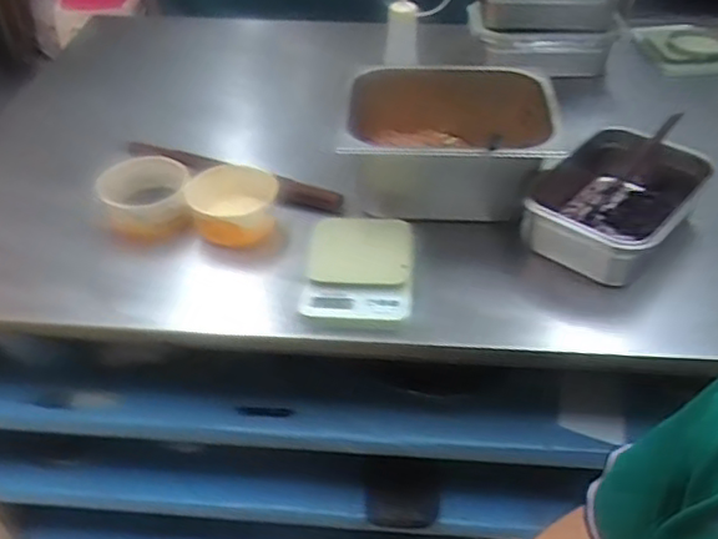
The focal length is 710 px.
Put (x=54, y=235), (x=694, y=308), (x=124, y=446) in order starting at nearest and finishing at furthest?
(x=694, y=308)
(x=54, y=235)
(x=124, y=446)

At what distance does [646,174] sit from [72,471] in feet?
3.62

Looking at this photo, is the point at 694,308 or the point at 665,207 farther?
the point at 665,207

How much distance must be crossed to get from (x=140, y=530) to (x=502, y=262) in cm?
89.6

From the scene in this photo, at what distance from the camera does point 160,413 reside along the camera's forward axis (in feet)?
3.65

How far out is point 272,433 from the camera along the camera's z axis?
3.551 ft

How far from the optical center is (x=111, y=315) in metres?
0.95

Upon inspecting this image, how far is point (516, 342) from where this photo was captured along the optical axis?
892 mm

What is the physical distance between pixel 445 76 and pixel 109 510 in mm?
983

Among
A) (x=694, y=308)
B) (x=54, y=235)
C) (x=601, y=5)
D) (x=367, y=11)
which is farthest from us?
(x=367, y=11)

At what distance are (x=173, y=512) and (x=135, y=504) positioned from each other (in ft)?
0.24

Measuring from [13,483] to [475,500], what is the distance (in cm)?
82.5

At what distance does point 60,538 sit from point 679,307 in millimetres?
1198

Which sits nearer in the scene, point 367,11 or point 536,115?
point 536,115

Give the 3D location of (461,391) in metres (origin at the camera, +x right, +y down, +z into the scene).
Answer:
(0.153, 0.181, 1.049)

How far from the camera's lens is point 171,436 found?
1109 mm

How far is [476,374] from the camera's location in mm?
1035

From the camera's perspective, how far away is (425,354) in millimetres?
899

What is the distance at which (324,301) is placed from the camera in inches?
36.34

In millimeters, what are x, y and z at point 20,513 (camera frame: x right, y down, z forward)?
(-643, 463, 1340)

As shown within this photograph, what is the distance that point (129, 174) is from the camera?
109.1 cm

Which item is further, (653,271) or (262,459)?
(262,459)

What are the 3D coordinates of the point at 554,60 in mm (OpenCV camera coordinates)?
(389, -417, 1408)
